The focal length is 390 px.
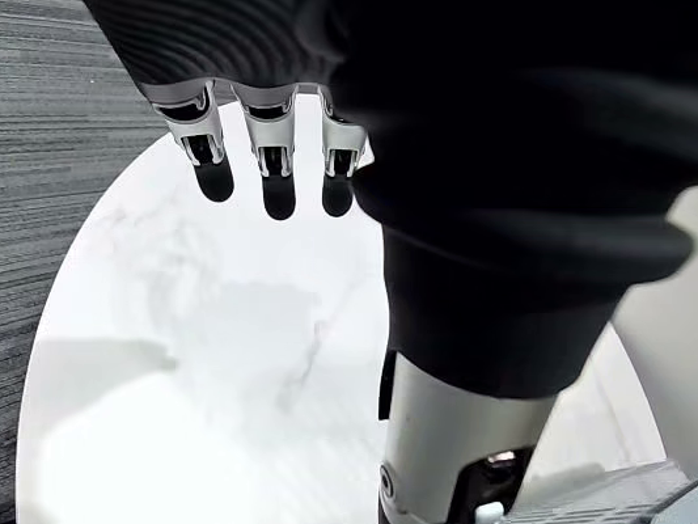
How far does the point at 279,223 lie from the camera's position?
1.184 ft

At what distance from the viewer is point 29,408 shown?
0.671 feet

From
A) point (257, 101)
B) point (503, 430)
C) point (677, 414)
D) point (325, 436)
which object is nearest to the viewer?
point (503, 430)

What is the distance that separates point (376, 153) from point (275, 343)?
0.864ft

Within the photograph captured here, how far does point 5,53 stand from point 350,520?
103.0 centimetres

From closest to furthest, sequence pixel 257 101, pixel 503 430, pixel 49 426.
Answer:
pixel 503 430 → pixel 257 101 → pixel 49 426

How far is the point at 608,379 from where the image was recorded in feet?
1.705

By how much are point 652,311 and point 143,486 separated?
70.6cm

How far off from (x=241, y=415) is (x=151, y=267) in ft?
0.391

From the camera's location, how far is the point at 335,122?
0.151m

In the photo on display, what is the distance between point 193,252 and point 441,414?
267 millimetres

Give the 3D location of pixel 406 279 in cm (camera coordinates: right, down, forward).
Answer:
(1.0, 0.3, 6.7)

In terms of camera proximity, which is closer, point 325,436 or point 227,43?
point 227,43

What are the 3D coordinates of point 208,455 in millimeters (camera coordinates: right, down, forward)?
(-86, 119, 245)

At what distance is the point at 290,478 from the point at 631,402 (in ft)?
1.593

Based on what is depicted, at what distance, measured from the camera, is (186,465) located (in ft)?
0.773

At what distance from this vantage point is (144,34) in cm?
8.7

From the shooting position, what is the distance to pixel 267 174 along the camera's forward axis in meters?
0.186

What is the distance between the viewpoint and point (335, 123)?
15.1cm

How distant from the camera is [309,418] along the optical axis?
0.299 metres

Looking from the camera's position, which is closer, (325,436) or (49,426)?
(49,426)

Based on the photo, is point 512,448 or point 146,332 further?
point 146,332

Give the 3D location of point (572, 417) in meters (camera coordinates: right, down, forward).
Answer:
(0.259, 0.180, 0.460)
